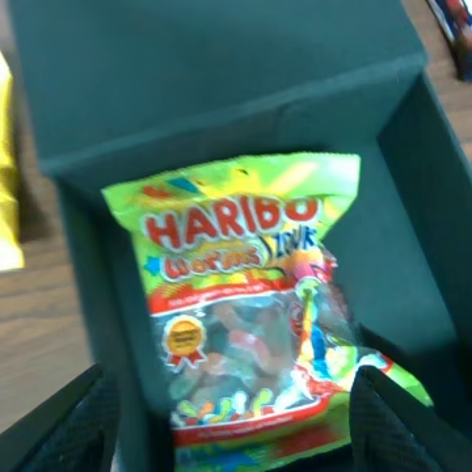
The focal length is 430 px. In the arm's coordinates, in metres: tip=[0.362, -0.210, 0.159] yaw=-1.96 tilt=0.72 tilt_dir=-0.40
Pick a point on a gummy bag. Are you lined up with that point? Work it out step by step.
Gummy bag: at (241, 315)
Where the gripper would land, going straight down: (226, 365)
Error right in the picture ≈ 0.008 m
Error up in the picture ≈ 0.028 m
Picture right, in the arm's axes = (cos(yaw), sin(yaw)) = (cos(-1.96), sin(-1.96)) = (-0.379, -0.925)
Picture up, in the arm's axes = (-sin(yaw), cos(yaw)) = (0.925, -0.379)
Move = error right × picture right + error up × picture up = 0.008 × (-0.379, -0.925) + 0.028 × (0.925, -0.379) = (0.023, -0.018) m
New position = tip + move = (0.362, -0.210) + (0.023, -0.018) = (0.385, -0.228) m
Distance to move = √(0.023² + (-0.018)²) = 0.029 m
Lined up (within 0.02 m)? 0.029 ≥ 0.02, so no
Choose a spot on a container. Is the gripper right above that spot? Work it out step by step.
Container: at (466, 262)
Where the gripper would land, going straight down: (226, 365)
Error right in the picture ≈ 0.127 m
Error up in the picture ≈ 0.055 m
Picture right, in the arm's axes = (cos(yaw), sin(yaw)) = (cos(-1.96), sin(-1.96)) = (-0.379, -0.925)
Picture up, in the arm's axes = (-sin(yaw), cos(yaw)) = (0.925, -0.379)
Move = error right × picture right + error up × picture up = 0.127 × (-0.379, -0.925) + 0.055 × (0.925, -0.379) = (0.003, -0.138) m
New position = tip + move = (0.362, -0.210) + (0.003, -0.138) = (0.365, -0.348) m
Distance to move = √(0.003² + (-0.138)²) = 0.138 m
Lined up (within 0.02 m)? 0.138 ≥ 0.02, so no
